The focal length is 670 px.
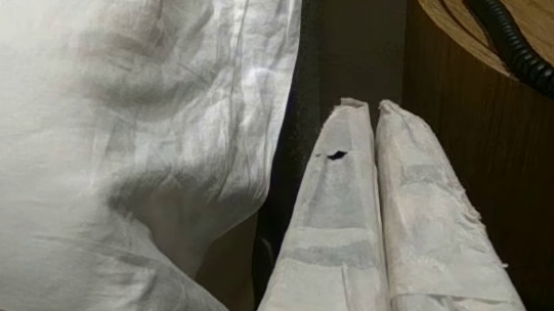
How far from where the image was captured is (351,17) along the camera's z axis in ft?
2.667

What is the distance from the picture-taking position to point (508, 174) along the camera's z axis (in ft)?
1.269

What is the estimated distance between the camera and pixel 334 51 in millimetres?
838

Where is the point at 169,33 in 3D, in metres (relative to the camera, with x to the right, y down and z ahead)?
(-0.056, -0.065, 0.360)

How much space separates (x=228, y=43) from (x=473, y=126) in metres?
0.157

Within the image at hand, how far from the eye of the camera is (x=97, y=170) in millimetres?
286

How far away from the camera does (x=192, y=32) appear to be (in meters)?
0.387

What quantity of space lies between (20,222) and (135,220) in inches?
1.97

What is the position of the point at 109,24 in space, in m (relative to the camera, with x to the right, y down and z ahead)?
(-0.079, -0.063, 0.324)

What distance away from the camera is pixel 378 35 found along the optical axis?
0.826 m

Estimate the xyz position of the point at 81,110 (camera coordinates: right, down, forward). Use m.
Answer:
(-0.084, -0.019, 0.295)

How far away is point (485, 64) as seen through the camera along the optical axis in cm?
36.7

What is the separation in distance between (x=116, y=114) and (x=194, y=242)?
8.6 cm

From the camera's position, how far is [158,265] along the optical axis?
298mm

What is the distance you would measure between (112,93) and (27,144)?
48 millimetres

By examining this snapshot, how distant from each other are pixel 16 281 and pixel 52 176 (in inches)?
1.73

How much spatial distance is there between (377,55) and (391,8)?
71 millimetres

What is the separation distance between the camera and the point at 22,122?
0.931 ft
